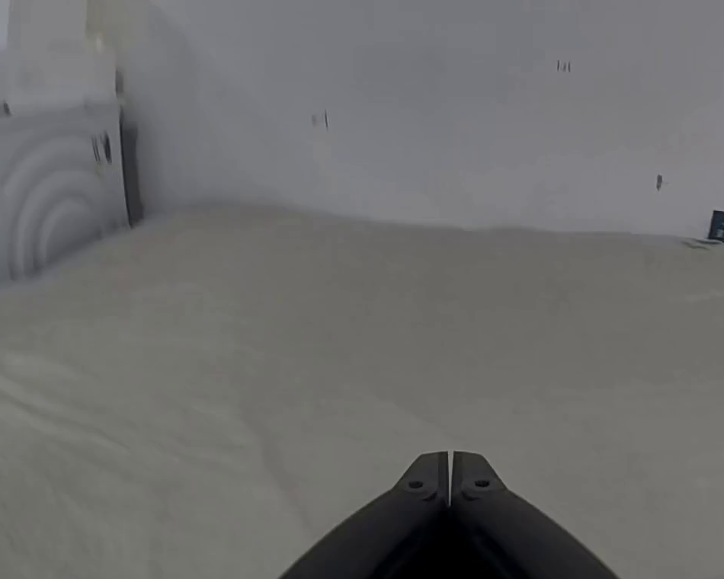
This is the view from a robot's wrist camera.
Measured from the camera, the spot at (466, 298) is 690 mm away.
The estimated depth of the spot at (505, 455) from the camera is 381 mm.
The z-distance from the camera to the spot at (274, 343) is 559 mm.
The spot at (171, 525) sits 310 mm from the camera.
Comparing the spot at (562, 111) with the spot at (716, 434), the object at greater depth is the spot at (562, 111).
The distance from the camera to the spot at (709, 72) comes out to 831 mm.
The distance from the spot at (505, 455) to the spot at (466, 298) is 345 mm.
